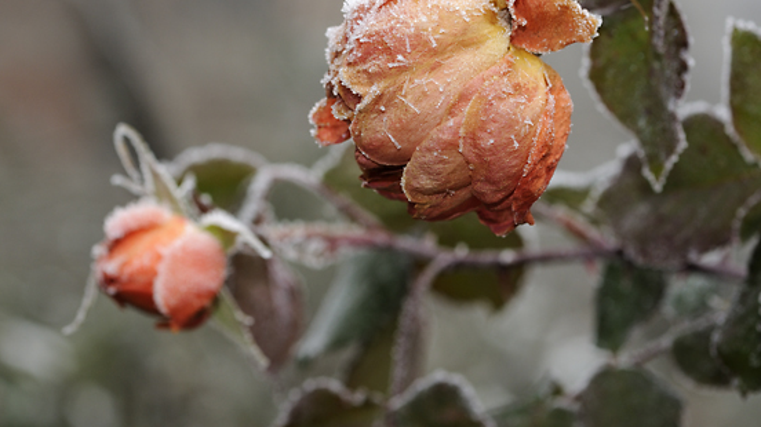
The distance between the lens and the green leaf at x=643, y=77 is 180 millimeters.
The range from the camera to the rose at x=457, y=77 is 139 millimeters.
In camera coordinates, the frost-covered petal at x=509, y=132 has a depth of 137 millimeters.
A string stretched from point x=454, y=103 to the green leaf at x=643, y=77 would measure 62 millimeters.
